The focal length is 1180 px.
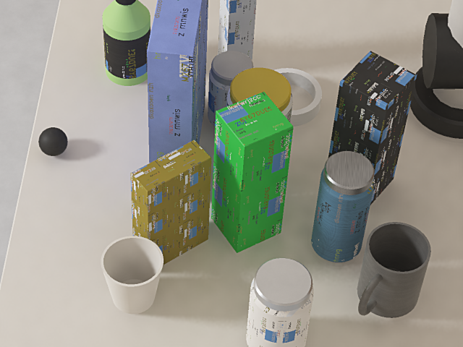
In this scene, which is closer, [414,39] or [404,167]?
[404,167]

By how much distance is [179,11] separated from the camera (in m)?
1.423

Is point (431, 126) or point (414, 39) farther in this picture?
point (414, 39)

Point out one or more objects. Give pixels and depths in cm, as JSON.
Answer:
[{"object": "jar", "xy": [280, 304], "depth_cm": 133.4}]

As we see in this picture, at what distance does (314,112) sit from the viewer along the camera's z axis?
168.6 centimetres

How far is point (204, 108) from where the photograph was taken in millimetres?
1700

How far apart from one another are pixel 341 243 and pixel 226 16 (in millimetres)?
376

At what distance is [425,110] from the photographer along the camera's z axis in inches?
65.83

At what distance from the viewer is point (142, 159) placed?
163.4 centimetres

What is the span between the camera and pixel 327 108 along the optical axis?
171.1 cm

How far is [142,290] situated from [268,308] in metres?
0.166

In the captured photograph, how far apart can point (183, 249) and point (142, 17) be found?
34.4cm

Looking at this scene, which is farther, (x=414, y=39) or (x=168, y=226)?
(x=414, y=39)

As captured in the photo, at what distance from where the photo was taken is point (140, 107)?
169.7cm

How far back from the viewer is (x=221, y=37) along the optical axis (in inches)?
67.62

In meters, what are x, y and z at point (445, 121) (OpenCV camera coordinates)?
(0.300, -0.074, 1.659)

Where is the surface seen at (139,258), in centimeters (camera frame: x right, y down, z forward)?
(-11.5, 10.6, 147.3)

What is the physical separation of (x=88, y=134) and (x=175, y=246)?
24.8cm
